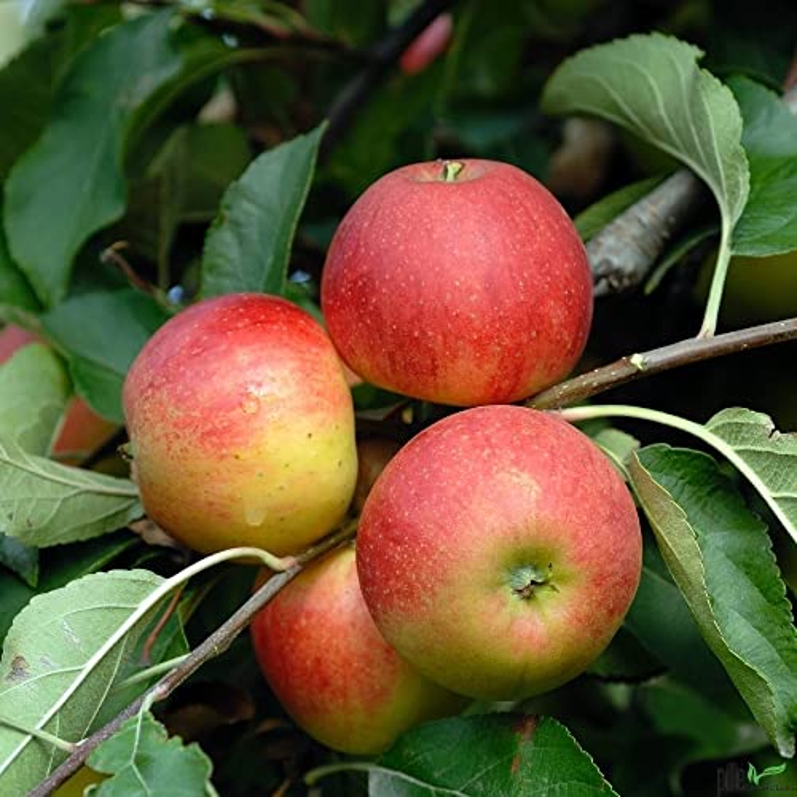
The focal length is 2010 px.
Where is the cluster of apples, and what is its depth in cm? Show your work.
Position in the image: (445, 504)
Opposite edges: (383, 179), (416, 719)
Span in the image = sqrt((416 - 383)**2 + (719 - 179)**2) = 541 px
True span ~ 13.7 cm
Distance = focal length * true span / span in the image = 2010 * 13.7 / 541 = 50.9 cm
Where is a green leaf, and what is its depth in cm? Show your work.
Position in the image: (663, 120)
Opposite edges: (606, 47), (740, 215)
Span in the image = sqrt((740 - 606)**2 + (215 - 47)**2) = 215 px
True span ~ 6.2 cm
Distance = focal length * true span / span in the image = 2010 * 6.2 / 215 = 58.0 cm
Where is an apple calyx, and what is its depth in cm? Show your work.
Position in the image: (531, 581)
Opposite edges: (509, 584), (552, 574)
Span in the image = sqrt((552 - 509)**2 + (584 - 574)**2) = 44 px
True span ~ 1.0 cm
Distance = focal length * true span / span in the image = 2010 * 1.0 / 44 = 45.7 cm
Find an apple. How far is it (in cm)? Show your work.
Position in the image: (498, 553)
Opposite edges: (488, 697), (510, 407)
Span in the image = sqrt((510 - 488)**2 + (697 - 407)**2) = 291 px
True span ~ 6.9 cm
Distance = focal length * true span / span in the image = 2010 * 6.9 / 291 = 47.7 cm
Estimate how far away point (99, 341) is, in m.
0.644
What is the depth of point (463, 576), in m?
0.470
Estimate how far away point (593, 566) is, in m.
0.477
